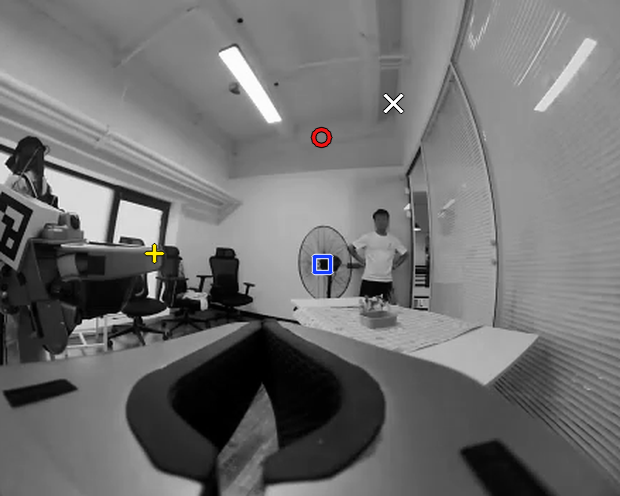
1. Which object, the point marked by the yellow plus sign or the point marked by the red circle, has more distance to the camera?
the point marked by the red circle
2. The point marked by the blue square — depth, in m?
2.3 meters
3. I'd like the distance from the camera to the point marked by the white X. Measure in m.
3.0 meters
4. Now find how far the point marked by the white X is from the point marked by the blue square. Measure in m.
2.9 meters
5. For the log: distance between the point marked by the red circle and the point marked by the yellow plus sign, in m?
3.8 meters
